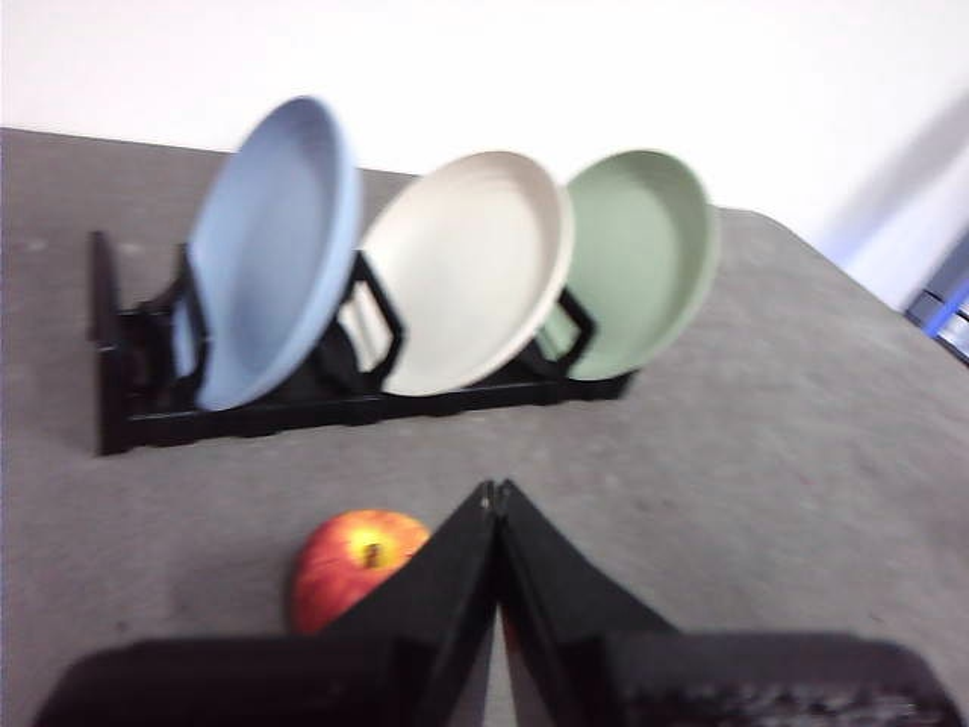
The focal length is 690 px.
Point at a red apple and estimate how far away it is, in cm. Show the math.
Pixel: (358, 549)
Opposite edges: (292, 601), (401, 514)
Size in the image = sqrt((401 - 292)^2 + (601 - 514)^2) = 139 px
Physical size: about 6.5 cm
Depth = focal length * physical size / size in the image = 690 * 6.5 / 139 = 32.3 cm
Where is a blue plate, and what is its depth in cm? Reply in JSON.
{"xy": [274, 235], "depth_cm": 46.7}
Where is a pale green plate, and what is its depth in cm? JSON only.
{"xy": [647, 250], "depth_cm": 57.9}
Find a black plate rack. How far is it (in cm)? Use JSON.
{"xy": [146, 402], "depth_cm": 41.8}
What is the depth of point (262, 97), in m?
0.718
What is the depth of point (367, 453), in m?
0.468
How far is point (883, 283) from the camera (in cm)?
154.4
